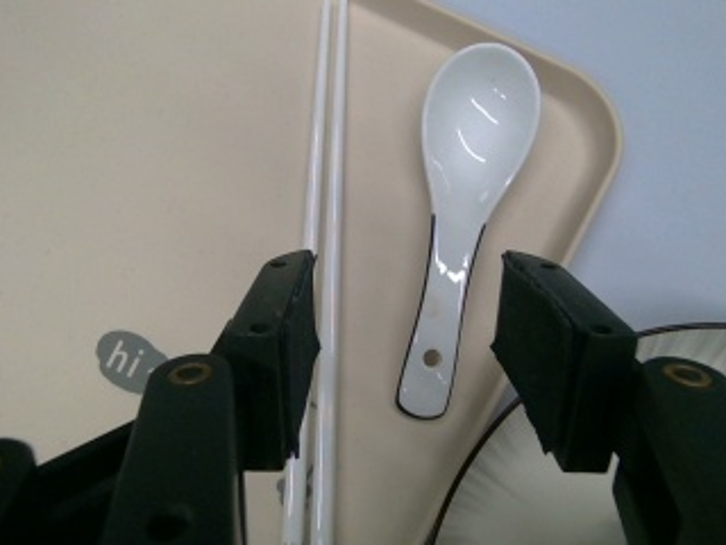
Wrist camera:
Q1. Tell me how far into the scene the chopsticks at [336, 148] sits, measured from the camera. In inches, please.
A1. 7.7

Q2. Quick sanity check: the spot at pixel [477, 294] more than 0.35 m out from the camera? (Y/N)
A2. N

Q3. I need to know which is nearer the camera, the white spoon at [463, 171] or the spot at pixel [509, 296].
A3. spot at pixel [509, 296]

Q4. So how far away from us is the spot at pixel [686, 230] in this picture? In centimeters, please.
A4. 18.6

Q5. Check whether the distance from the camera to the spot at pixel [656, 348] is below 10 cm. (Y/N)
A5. N

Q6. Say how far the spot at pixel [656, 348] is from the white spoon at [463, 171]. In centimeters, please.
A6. 8.6

